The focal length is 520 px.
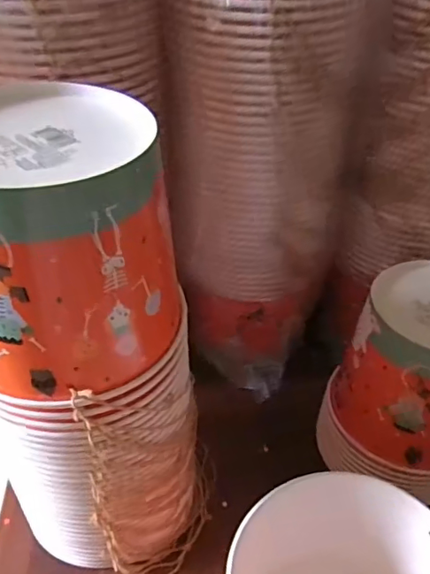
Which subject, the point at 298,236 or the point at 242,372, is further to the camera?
the point at 242,372

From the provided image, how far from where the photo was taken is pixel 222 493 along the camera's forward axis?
0.518 meters

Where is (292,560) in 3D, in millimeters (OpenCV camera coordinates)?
(69, 244, 441)

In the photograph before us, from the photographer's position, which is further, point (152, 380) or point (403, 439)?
point (403, 439)

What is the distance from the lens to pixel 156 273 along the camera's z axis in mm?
313

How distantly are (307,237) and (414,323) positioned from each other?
13.6cm

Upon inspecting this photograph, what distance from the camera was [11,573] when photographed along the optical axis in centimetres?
45.2

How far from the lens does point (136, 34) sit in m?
0.417

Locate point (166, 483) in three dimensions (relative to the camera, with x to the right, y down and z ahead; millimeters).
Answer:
(-40, 164, 420)

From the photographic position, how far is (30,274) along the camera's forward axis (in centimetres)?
26.5

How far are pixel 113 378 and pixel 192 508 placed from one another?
247 mm

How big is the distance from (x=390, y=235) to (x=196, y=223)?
0.195 m

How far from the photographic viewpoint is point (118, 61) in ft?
1.365

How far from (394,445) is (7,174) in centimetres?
39.2

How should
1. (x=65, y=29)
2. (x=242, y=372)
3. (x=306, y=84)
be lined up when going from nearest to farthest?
(x=65, y=29)
(x=306, y=84)
(x=242, y=372)

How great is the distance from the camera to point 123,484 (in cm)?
37.1

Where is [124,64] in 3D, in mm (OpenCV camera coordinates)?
(-69, -168, 420)

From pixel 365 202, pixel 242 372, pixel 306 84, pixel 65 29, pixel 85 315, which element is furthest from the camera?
pixel 242 372

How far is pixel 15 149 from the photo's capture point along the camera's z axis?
29.4 cm

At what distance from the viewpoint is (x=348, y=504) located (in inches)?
17.86

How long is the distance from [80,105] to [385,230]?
12.88 inches

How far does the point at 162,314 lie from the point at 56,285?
3.24 inches

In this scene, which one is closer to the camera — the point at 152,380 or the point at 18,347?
the point at 18,347
